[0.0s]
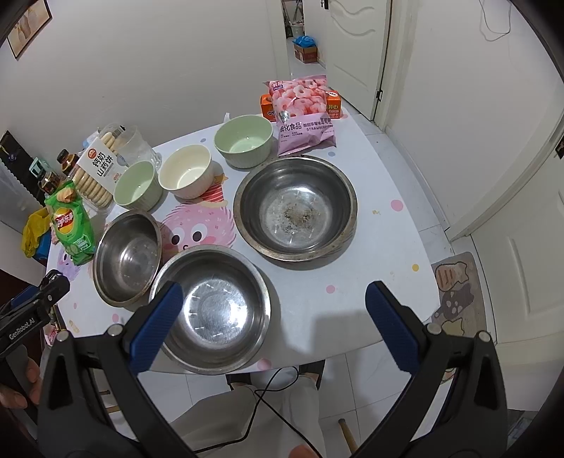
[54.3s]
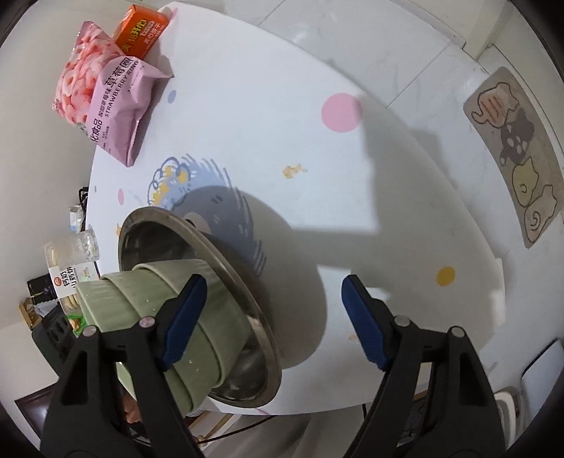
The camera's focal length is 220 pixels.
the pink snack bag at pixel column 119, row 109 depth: 153 mm
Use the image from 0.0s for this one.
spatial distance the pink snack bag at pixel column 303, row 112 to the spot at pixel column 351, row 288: 322 mm
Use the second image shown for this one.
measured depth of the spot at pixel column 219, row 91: 146 mm
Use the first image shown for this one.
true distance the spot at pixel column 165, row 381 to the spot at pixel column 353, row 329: 1113 mm
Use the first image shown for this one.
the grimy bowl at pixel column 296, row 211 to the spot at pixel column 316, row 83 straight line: 284 mm
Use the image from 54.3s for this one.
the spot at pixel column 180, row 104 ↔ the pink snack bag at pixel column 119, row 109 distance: 67 mm
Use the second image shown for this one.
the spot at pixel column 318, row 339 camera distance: 147 mm
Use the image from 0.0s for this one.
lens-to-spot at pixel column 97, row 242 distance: 397 mm
